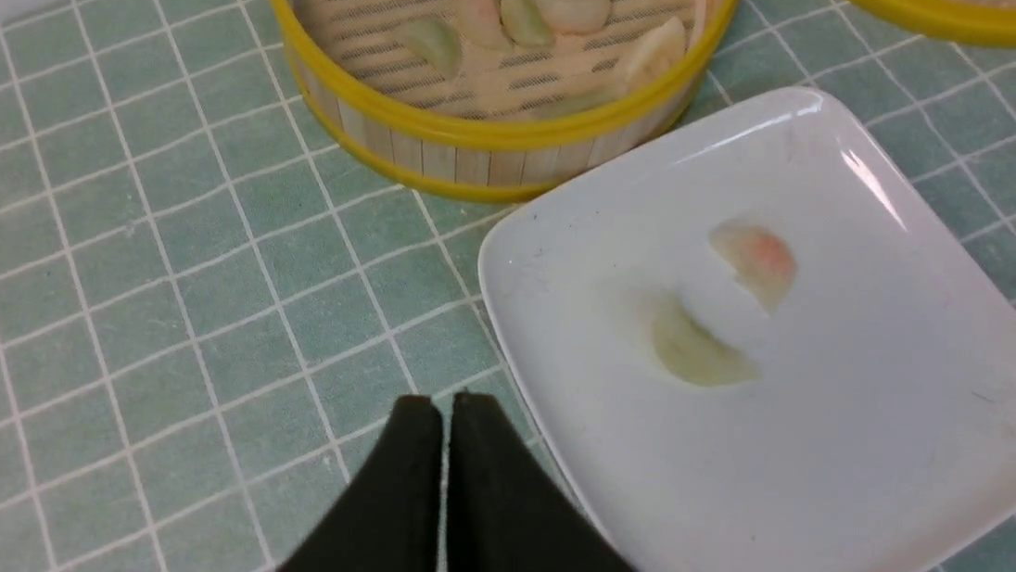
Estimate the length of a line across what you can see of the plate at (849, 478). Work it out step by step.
Physical size ≈ 24.3 cm
Edges: (562, 469), (975, 262)
Apparent size = √((975 - 562)² + (469 - 262)²) = 462 px
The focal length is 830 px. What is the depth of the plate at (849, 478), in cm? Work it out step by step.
Distance from the camera = focal length × physical size / apparent size = 830 × 24.3 / 462 = 43.7 cm
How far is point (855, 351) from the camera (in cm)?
43.3
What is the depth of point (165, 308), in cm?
45.0
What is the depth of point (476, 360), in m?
0.435
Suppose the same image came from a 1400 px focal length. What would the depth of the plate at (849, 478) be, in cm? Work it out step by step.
Distance from the camera = focal length × physical size / apparent size = 1400 × 24.3 / 462 = 73.6 cm
